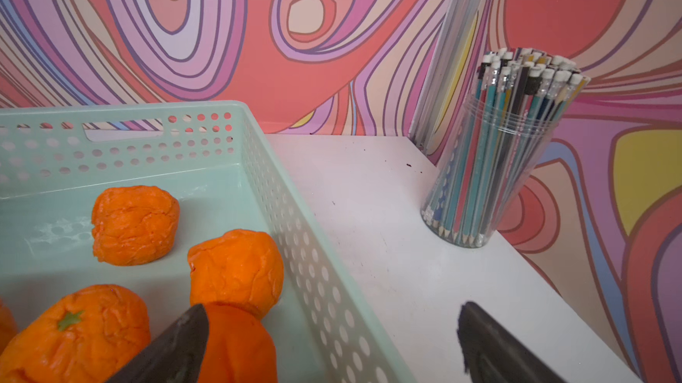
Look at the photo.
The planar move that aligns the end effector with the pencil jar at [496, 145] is 14.7 centimetres to the right and 0.0 centimetres up.
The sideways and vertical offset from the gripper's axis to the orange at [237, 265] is 6.8 centimetres to the left and 4.5 centimetres down.
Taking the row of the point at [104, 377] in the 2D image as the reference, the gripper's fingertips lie above it.
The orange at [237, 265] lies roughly 10.7 centimetres from the fingertips.
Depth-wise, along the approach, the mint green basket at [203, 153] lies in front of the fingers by 24.3 centimetres.
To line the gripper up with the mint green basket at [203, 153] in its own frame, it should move 17.2 centimetres to the left and 4.3 centimetres down.
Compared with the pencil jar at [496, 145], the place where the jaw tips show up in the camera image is lower.
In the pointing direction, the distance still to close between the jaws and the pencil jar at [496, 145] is 16.2 centimetres.
